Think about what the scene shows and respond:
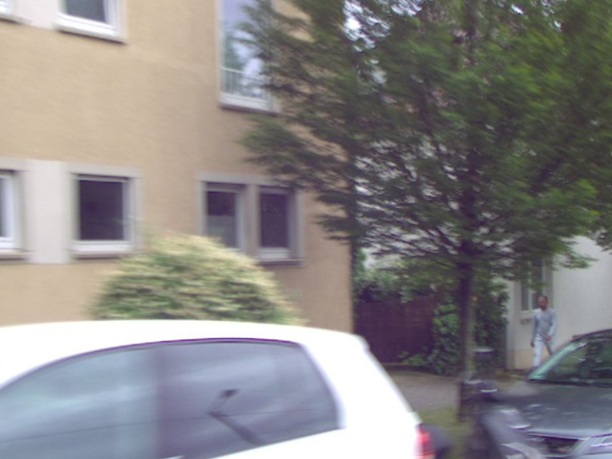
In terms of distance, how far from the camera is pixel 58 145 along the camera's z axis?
9482 mm

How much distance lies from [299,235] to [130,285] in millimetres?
7093

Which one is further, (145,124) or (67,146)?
(145,124)

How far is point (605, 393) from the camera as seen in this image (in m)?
6.22

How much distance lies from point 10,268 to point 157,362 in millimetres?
6711

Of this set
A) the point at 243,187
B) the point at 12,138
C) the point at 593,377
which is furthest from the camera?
the point at 243,187

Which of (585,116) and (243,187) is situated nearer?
(585,116)

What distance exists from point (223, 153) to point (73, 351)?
29.4 ft

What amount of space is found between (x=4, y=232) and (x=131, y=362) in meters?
6.73

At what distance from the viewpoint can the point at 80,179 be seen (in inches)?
464

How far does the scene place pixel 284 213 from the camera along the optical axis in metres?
13.0

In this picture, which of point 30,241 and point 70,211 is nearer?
point 30,241

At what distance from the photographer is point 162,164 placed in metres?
10.6

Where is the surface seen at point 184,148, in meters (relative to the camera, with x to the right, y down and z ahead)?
(-1.69, -1.06, 10.90)

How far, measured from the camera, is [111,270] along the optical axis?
5.71m

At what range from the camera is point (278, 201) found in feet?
44.2

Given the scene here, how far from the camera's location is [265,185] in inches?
480

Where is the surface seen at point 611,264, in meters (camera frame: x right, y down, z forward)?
(7.96, 0.94, 21.74)

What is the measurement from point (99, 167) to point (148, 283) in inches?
185

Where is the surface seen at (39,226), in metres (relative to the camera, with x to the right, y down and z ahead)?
(-3.18, -0.04, 9.23)

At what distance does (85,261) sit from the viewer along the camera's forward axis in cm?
965

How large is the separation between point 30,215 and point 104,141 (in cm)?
142

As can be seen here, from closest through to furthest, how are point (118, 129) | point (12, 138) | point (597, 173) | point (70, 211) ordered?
point (597, 173) < point (12, 138) < point (118, 129) < point (70, 211)
